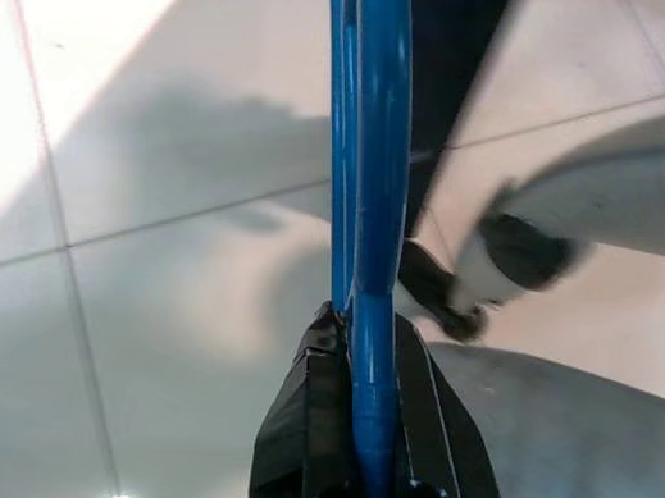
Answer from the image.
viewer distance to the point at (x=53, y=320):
27 inches
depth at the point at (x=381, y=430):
3 inches
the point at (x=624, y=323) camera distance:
32 inches
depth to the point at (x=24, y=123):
29 inches
